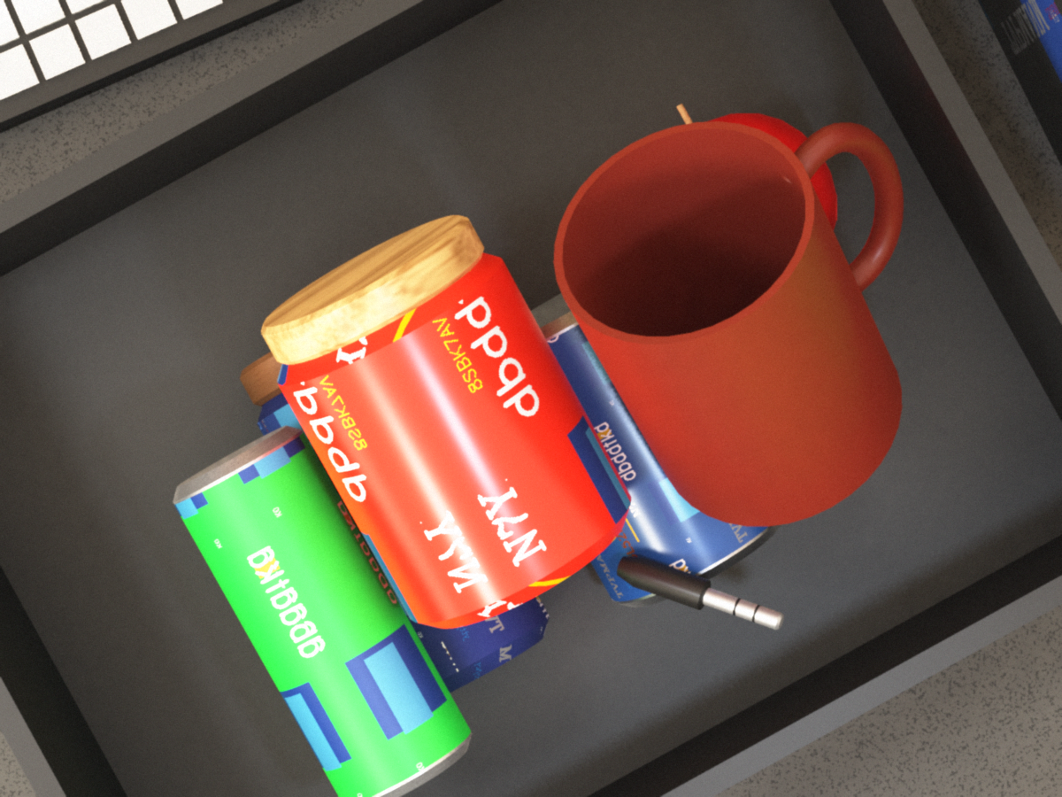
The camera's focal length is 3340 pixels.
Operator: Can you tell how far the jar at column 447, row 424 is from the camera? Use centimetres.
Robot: 112 cm
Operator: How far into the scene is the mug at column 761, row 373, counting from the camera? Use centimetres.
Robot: 108 cm
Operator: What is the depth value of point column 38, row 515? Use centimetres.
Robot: 128 cm
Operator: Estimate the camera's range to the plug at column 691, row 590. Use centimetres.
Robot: 119 cm
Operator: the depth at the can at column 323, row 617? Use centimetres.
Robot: 118 cm
